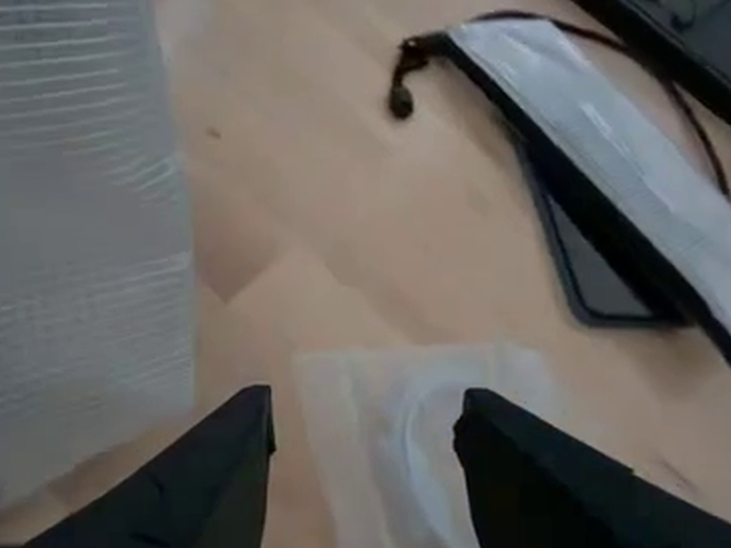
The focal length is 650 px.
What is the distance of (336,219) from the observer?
28.4cm

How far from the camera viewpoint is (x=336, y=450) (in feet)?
0.740

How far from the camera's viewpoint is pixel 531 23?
0.434 meters

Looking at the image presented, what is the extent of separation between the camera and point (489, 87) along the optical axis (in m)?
0.373

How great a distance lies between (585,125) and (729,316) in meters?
0.126

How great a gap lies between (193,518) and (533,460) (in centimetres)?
4.0

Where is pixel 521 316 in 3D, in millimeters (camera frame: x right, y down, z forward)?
(69, 19, 300)

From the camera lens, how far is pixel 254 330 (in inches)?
9.35

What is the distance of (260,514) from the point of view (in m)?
0.088

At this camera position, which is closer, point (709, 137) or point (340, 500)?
point (340, 500)

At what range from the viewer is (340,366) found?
0.245 m

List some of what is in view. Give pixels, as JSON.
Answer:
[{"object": "black cord", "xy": [695, 127]}, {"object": "small clear bag", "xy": [410, 442]}]

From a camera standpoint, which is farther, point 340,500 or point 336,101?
point 336,101

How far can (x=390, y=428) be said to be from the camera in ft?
0.785

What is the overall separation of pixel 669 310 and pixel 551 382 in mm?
89

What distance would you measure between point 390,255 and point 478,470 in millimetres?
195

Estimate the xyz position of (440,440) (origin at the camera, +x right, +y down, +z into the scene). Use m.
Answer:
(0.028, 0.063, 0.246)
